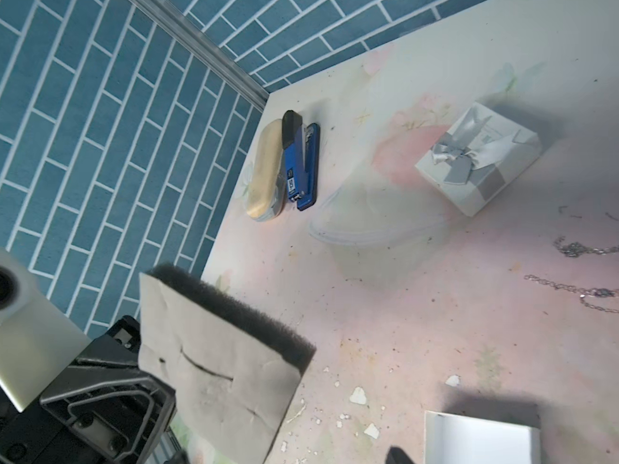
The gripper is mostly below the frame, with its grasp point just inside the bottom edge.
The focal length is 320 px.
Gripper needs to face the bow box at (481, 154). What's the shift across and up/down? Answer: Right by 183 millimetres; up by 53 millimetres
